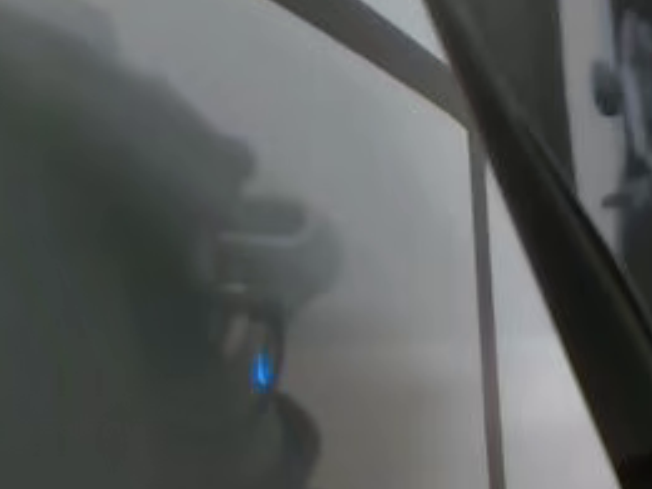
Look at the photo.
Are the camera and the spot at (x=23, y=23) separated by more than 20 inches? Return JSON.
Answer:
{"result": false}
What's the depth of the spot at (x=367, y=425) in this frame? [inches] Return JSON.
Answer:
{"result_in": 14.4}
distance camera the spot at (x=329, y=329)
[inches] Return JSON.
Answer:
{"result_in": 13.7}
